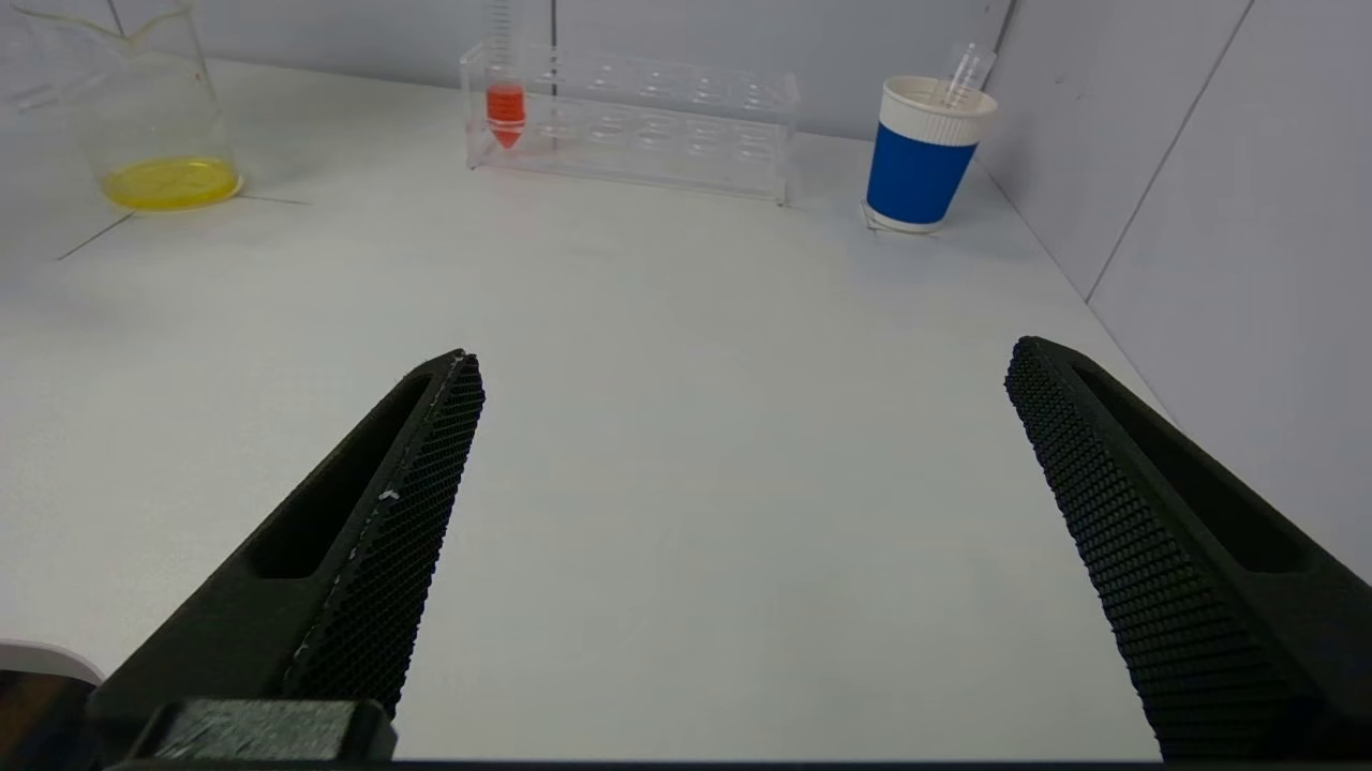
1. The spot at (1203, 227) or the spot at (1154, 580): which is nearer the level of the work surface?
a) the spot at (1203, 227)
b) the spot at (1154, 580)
a
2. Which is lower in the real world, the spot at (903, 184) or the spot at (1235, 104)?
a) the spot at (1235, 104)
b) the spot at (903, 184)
b
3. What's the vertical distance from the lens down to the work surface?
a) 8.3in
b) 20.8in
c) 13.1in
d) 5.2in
a
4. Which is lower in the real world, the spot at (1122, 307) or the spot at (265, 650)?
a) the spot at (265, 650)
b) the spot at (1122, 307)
b
